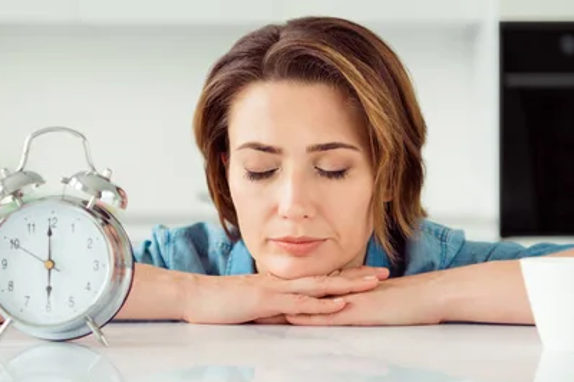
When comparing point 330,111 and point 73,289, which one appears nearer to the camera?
point 73,289

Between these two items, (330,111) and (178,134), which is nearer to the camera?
(330,111)

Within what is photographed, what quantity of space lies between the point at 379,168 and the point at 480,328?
0.30 meters

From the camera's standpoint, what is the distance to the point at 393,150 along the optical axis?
4.41 ft

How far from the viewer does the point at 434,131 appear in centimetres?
380

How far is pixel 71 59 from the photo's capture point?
152 inches

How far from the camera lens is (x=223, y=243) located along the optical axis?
161 cm

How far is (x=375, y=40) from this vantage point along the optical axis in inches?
54.8

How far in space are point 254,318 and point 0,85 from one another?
2.99m

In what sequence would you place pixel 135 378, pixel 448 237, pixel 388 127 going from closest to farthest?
pixel 135 378
pixel 388 127
pixel 448 237

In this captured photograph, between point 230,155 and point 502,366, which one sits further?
point 230,155

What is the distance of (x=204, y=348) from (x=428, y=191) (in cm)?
292

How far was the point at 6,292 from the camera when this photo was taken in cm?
101

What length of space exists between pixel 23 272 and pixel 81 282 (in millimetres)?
68

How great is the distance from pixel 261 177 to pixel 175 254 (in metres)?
0.32

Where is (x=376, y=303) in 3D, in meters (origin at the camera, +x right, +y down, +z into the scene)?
(0.12, 0.15, 1.18)

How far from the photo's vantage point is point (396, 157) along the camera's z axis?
1.38 metres

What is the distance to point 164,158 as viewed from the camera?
12.7ft

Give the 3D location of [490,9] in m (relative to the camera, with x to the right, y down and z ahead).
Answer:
(0.75, -0.67, 3.34)

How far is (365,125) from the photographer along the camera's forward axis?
1.35 metres

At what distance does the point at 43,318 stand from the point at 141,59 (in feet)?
9.74

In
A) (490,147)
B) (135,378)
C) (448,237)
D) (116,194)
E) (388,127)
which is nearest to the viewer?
(135,378)

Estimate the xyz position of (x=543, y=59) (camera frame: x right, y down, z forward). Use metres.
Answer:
(0.91, -0.47, 3.24)
